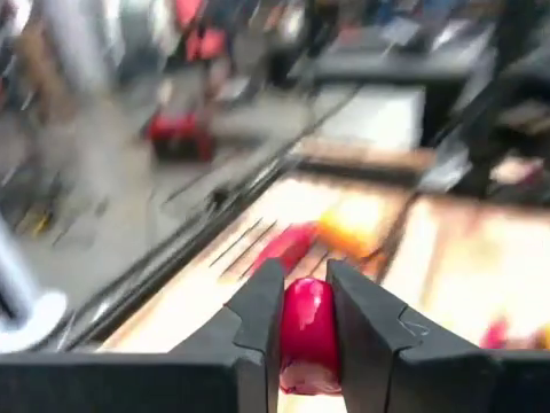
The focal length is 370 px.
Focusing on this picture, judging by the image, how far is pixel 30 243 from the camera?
2.258 metres

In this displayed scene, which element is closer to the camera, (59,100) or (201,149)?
(201,149)

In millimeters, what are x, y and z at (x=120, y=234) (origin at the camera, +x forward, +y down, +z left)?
(2250, 172, 942)

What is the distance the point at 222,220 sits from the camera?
0.625 meters

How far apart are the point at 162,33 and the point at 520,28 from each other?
452.9 centimetres

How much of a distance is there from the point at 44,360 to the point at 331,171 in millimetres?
734

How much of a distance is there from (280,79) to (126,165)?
77.39 inches

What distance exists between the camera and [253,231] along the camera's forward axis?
2.015 ft

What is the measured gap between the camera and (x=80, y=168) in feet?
10.680

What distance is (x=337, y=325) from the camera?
87mm

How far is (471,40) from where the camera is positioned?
100.7 cm

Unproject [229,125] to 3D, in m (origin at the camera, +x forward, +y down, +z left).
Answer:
(3.829, -0.830, 0.467)

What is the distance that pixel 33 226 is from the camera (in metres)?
2.408

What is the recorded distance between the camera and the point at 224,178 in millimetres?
2785

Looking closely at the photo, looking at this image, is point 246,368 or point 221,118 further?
point 221,118

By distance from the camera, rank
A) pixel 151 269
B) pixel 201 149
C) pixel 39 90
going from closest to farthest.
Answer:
pixel 151 269, pixel 201 149, pixel 39 90

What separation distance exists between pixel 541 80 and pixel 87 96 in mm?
5039

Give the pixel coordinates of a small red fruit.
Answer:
[305,327]
